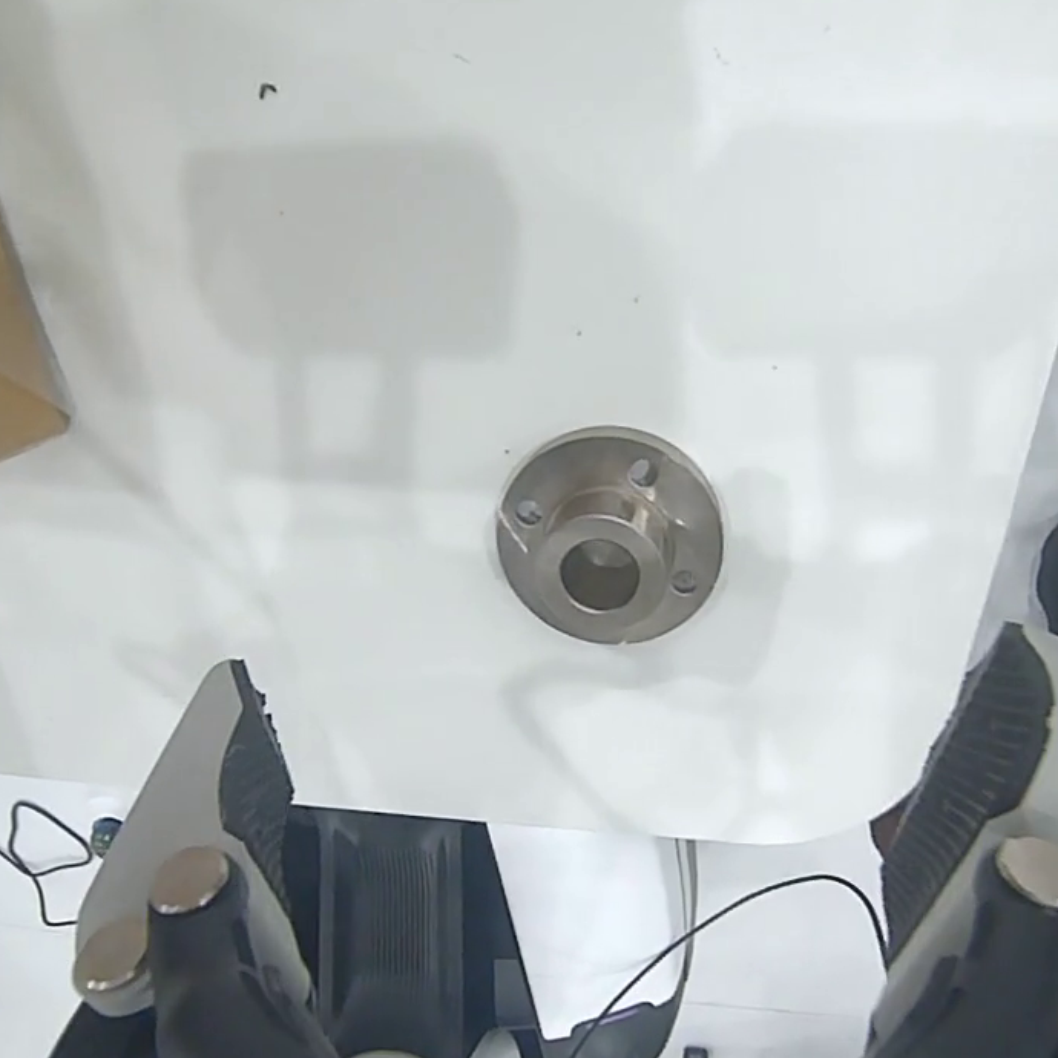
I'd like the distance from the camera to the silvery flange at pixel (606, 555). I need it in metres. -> about 0.174 m
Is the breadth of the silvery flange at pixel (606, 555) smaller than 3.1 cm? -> no
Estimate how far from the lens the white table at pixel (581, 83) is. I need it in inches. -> about 5.4 in
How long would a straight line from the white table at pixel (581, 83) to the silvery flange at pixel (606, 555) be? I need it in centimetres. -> about 9.5 cm
